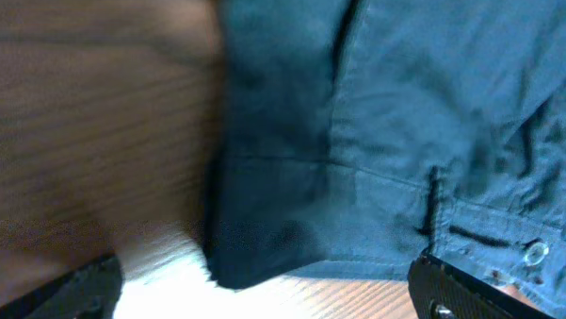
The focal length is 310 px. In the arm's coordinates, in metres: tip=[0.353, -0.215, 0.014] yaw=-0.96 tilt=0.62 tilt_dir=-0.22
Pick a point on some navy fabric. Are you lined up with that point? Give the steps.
Navy fabric: at (393, 157)
Where the gripper would land, going straight down: (240, 252)
Offset right in the image ≈ 0.077 m
Offset up in the image ≈ 0.034 m
Image right, in the arm's axes = (cos(yaw), sin(yaw)) = (cos(-0.96), sin(-0.96)) = (0.574, -0.819)
Image up, in the arm's axes = (-sin(yaw), cos(yaw)) = (0.819, 0.574)
Move = offset right × image right + offset up × image up = 0.077 × (0.574, -0.819) + 0.034 × (0.819, 0.574) = (0.072, -0.044) m
New position = tip + move = (0.353, -0.215) + (0.072, -0.044) = (0.425, -0.259) m
Distance to move = √(0.072² + (-0.044)²) = 0.084 m
Lined up (within 0.02 m)? 0.084 ≥ 0.02, so no
